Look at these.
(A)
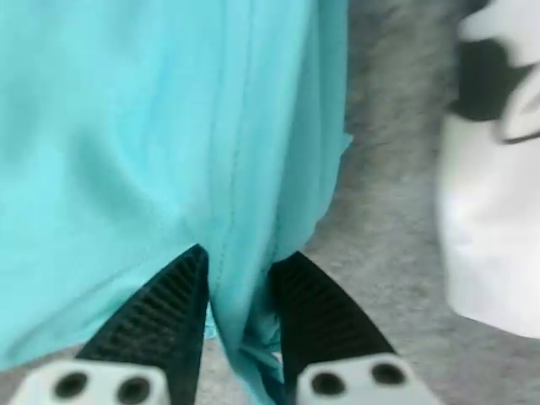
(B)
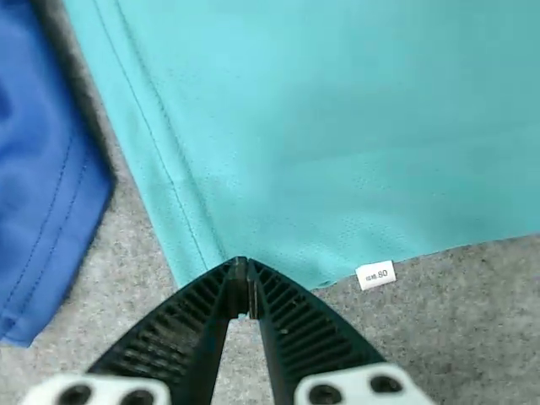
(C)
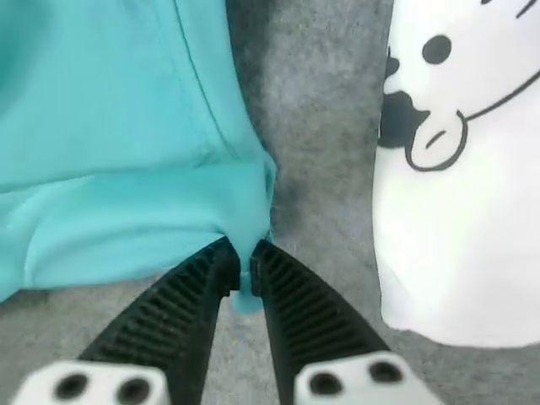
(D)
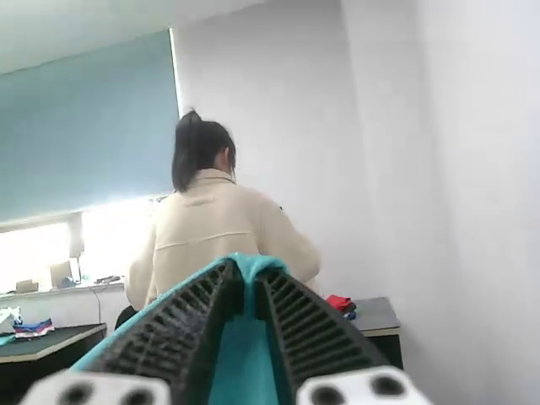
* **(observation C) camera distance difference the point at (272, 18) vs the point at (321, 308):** 5.5 centimeters
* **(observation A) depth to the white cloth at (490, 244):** 12.6 centimeters
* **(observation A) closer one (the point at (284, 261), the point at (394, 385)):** the point at (394, 385)
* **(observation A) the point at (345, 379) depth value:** 7.4 centimeters
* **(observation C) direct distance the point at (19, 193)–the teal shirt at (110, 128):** 5.1 centimeters
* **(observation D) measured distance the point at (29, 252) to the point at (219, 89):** 158.1 centimeters
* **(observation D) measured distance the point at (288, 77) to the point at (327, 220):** 74.3 centimeters
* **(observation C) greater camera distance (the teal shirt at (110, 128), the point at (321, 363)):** the teal shirt at (110, 128)
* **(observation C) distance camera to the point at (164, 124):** 15.6 centimeters
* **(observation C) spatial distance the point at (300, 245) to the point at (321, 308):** 8.5 centimeters
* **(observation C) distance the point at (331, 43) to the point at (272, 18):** 2.6 centimeters
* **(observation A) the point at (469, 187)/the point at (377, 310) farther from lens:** the point at (377, 310)
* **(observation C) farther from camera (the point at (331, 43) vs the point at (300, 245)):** the point at (300, 245)
